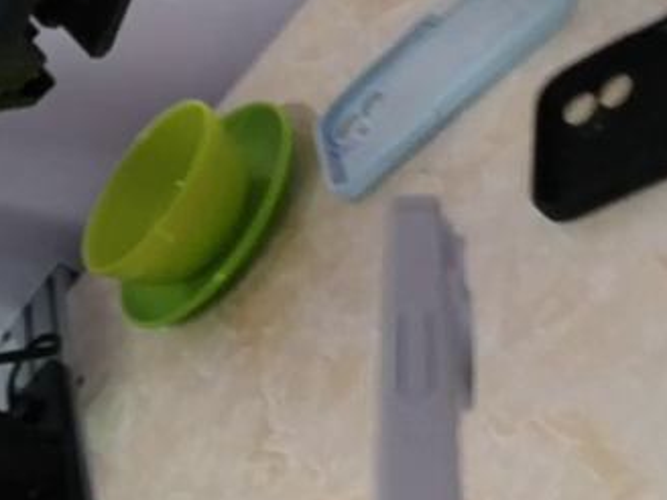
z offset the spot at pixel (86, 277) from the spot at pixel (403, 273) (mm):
608
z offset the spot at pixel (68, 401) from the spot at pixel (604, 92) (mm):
226
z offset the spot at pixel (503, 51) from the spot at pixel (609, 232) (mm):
97
